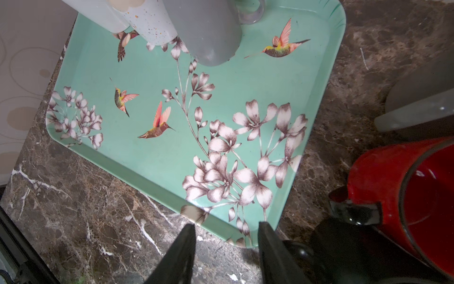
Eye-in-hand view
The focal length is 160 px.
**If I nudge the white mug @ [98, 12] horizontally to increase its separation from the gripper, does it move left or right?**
Left

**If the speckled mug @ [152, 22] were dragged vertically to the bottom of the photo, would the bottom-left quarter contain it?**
Yes

